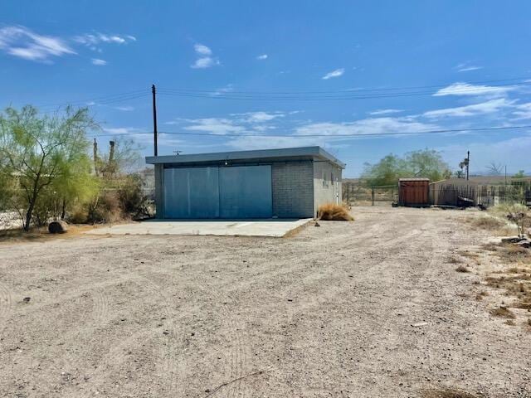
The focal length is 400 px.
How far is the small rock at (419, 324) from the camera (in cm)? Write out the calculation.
Edge pixels: (411, 326), (428, 322)
True size ≈ 20.1 cm
Size in pixels = √((428 − 411)² + (326 − 322)²) = 17 px
Depth = focal length × true size / size in pixels = 400 × 20.1 / 17 = 472.9 cm
